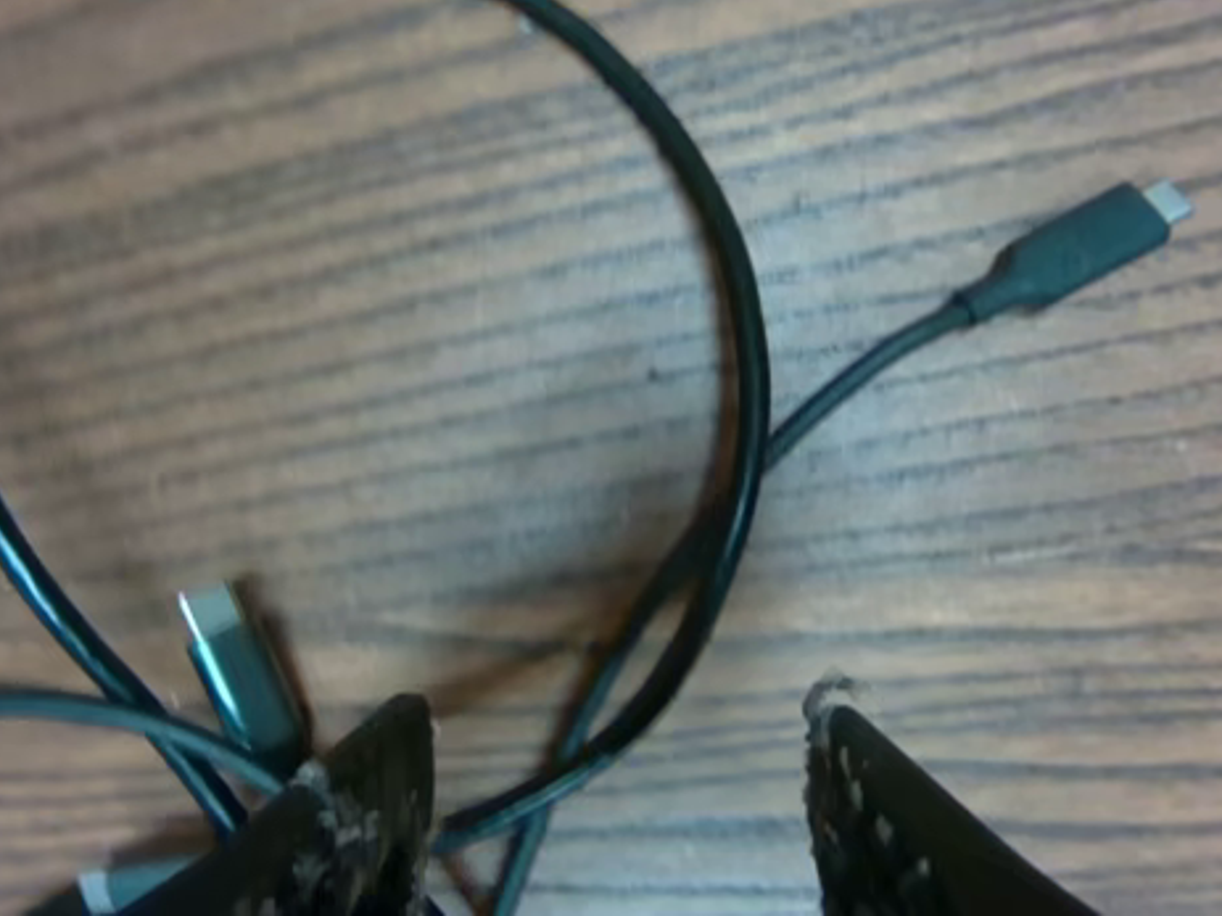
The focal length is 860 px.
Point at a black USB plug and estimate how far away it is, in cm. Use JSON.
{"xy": [1101, 233], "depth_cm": 13.9}
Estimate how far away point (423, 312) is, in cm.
14.8
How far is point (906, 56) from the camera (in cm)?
14.8
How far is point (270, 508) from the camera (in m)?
0.148
